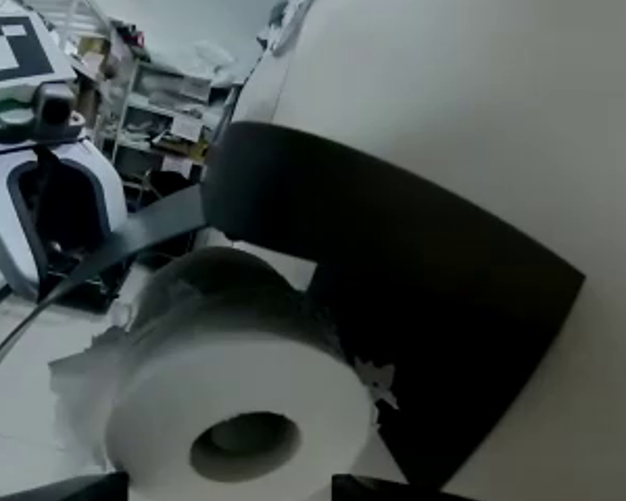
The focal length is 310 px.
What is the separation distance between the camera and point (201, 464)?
79 mm

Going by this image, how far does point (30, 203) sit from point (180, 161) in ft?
11.16

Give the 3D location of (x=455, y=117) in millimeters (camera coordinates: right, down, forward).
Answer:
(75, -69, 165)

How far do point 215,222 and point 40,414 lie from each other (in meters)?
1.33

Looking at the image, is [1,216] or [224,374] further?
[1,216]

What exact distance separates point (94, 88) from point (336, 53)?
2649mm

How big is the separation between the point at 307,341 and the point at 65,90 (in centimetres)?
21.5

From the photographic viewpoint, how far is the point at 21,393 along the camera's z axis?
79.0cm

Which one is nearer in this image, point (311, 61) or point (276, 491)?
point (276, 491)

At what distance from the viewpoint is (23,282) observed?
4.62 inches

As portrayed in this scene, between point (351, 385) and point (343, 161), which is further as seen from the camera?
point (351, 385)

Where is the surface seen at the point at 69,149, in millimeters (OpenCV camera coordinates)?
(-161, -80, 178)

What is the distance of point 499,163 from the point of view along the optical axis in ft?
0.43

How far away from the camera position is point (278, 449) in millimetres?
89

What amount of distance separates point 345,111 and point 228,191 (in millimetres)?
277

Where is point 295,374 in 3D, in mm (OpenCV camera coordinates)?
(-4, 34, 82)

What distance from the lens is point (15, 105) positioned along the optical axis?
0.456 ft

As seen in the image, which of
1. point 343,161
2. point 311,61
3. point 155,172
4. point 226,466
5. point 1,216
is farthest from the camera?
point 155,172

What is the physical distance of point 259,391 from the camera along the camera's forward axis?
0.260ft

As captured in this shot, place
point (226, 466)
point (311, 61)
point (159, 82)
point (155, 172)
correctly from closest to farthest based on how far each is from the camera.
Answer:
1. point (226, 466)
2. point (311, 61)
3. point (155, 172)
4. point (159, 82)

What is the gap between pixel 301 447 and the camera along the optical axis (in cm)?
8.7

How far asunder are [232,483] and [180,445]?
0.95 inches

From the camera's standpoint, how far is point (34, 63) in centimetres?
14.3
